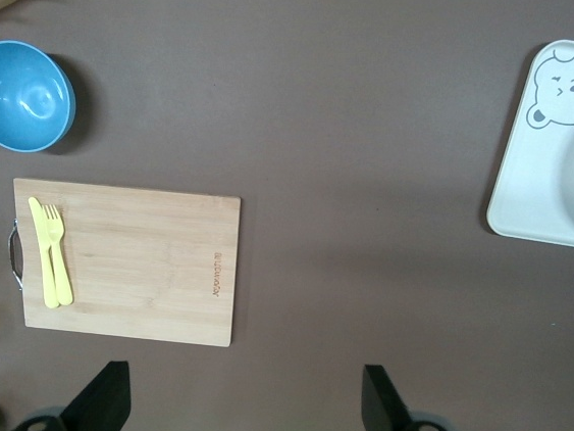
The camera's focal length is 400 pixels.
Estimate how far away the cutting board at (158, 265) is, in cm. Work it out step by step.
Actual span ≈ 32.6 cm
Edges: (21, 253), (234, 272)
Apparent span = √((234 - 21)² + (272 - 253)²) = 214 px
Distance = focal length × actual span / apparent span = 400 × 32.6 / 214 = 60.9 cm
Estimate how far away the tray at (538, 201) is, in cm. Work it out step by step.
Actual span ≈ 26.5 cm
Edges: (540, 50), (540, 241)
Apparent span = 241 - 50 = 191 px
Distance = focal length × actual span / apparent span = 400 × 26.5 / 191 = 55.5 cm
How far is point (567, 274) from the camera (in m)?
0.600
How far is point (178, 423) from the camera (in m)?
0.681
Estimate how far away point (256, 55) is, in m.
0.533
